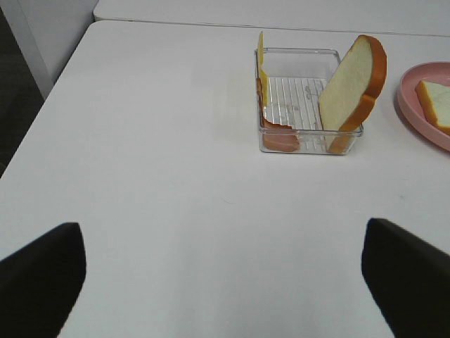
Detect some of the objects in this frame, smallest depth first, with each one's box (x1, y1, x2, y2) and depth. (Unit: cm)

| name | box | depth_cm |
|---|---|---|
| bread slice | [319, 35, 387, 154] | 44.0 |
| clear plastic basket | [256, 48, 364, 155] | 52.0 |
| bread slice | [416, 80, 450, 135] | 52.7 |
| pink plate | [397, 62, 450, 151] | 54.7 |

